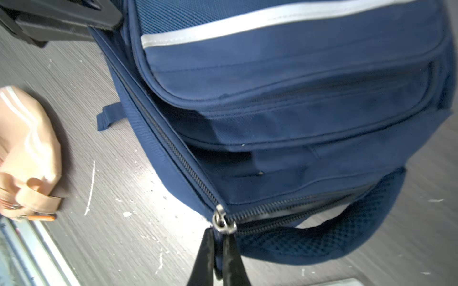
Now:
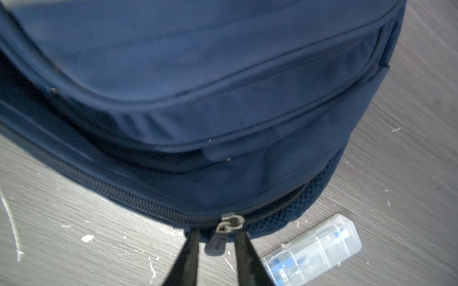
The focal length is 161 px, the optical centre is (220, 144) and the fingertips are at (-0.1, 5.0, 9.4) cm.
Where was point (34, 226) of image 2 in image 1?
[102, 194]
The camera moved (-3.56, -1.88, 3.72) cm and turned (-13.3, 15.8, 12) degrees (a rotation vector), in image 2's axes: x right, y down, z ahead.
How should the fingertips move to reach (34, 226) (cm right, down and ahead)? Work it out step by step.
In image 1: (102, 194)
Lens distortion: small
With the camera's turn undone = (102, 194) rotated by (13.3, -15.8, -12) degrees = (41, 196)
Disparity in y = 196 - 226 = -30 px
Pixels from centre = 196 - 144 = 52 px
Depth = (focal length * move down - pixels from centre * move ahead) / disparity = (161 * (-1.88) - 52 * 3.72) / (-30) = (-302.68 - 193.44) / (-30) = -496.12 / (-30) = 16.5 cm
Right of the camera: about -19.1 cm
Down from the camera: about 7.9 cm
Offset = (right, down, depth) - fingertips = (-19.1, 7.9, 16.5) - (-0.1, 5.0, 9.4) = (-19.0, 2.9, 7.1) cm
Is that point where the fingertips would close? no
